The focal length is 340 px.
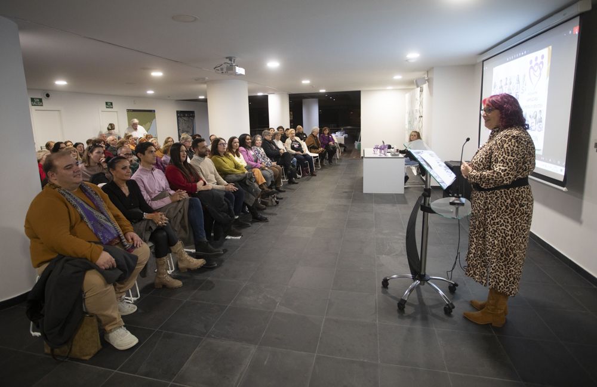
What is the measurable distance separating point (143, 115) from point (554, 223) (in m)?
13.1

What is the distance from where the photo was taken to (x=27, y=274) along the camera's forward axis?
3.02 meters

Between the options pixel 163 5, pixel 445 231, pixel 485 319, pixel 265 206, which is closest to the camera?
pixel 485 319

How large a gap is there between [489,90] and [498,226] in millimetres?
3711

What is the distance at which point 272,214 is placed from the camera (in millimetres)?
5504

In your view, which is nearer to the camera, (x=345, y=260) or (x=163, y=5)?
(x=163, y=5)

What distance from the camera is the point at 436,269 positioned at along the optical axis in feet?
11.0

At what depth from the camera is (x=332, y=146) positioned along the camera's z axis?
36.3 ft

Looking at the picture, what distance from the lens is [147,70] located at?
6.55 metres

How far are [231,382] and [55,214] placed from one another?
1.49 m

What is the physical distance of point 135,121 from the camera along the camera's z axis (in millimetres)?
9703

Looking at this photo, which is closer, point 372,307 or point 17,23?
point 372,307

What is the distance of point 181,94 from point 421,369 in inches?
477

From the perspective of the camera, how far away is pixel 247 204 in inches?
199

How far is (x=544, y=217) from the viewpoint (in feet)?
12.7

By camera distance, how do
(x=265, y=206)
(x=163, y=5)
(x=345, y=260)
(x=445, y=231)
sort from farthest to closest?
(x=265, y=206) → (x=445, y=231) → (x=345, y=260) → (x=163, y=5)

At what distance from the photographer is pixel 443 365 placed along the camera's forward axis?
6.71 feet

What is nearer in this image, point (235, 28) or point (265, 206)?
point (235, 28)

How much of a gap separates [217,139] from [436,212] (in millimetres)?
3439

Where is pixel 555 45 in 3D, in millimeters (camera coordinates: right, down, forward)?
(2568, -1480, 3363)

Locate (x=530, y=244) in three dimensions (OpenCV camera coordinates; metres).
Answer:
(2.73, 0.61, 3.97)

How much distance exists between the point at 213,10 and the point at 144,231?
2133mm

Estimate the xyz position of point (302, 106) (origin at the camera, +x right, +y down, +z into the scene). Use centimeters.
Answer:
(24, -475, 1833)
